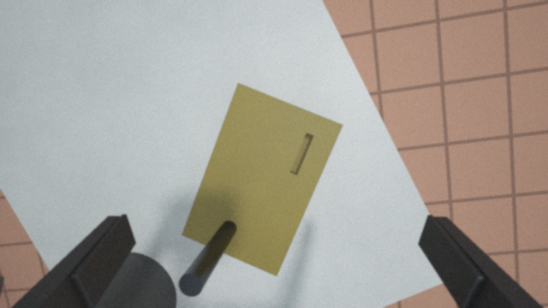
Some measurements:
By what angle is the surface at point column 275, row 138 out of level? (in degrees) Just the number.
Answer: 0
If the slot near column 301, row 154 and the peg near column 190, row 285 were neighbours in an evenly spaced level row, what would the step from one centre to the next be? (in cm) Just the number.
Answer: 7.6
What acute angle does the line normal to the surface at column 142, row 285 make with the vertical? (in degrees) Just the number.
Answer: 85
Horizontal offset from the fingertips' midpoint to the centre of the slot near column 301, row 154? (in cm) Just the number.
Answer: 2.0
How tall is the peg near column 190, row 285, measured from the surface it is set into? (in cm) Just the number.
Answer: 6.8
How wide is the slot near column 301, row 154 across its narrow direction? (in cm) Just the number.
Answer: 0.6
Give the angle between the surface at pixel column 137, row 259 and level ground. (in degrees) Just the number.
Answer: 84
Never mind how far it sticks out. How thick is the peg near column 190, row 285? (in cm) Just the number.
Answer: 1.2
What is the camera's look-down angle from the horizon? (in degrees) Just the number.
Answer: 82
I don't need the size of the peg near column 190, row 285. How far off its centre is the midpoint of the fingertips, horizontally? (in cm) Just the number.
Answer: 5.7
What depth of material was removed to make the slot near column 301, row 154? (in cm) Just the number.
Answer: 0.8
